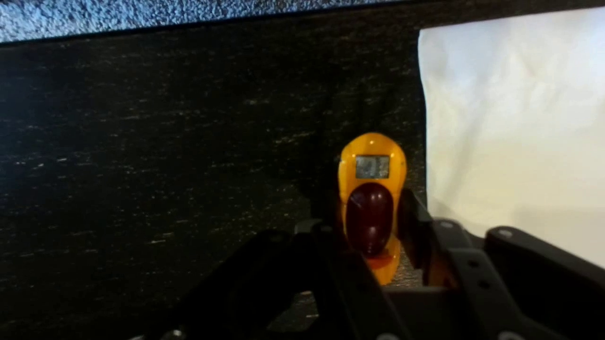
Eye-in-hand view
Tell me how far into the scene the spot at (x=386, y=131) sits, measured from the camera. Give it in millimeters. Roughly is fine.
183

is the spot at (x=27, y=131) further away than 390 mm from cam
no

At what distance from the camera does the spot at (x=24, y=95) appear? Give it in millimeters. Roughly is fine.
177

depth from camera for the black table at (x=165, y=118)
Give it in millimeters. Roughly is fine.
180

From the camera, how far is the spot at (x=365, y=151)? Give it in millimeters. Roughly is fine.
156

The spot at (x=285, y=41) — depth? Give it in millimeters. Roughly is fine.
173

